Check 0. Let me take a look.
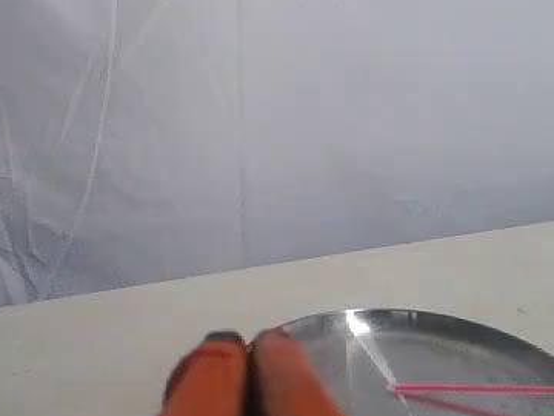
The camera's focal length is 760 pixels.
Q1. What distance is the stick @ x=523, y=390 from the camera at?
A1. 0.571 m

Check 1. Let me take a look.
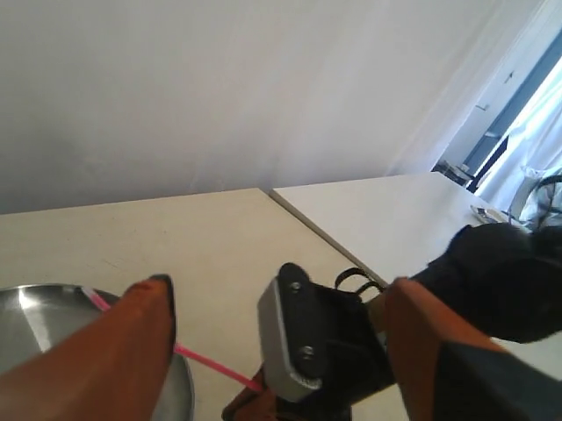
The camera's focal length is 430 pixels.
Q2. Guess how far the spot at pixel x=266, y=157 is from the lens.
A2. 1.108 m

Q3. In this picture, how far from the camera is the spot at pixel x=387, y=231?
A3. 1.103 m

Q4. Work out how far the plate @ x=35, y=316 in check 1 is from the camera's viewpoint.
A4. 0.467 m

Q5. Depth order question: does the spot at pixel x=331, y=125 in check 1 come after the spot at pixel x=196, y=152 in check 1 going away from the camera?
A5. Yes

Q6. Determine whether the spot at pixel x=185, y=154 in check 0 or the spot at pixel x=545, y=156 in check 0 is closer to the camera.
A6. The spot at pixel x=185, y=154 in check 0

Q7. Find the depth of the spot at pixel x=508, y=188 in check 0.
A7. 1.013 m

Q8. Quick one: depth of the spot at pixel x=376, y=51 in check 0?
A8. 0.881 m

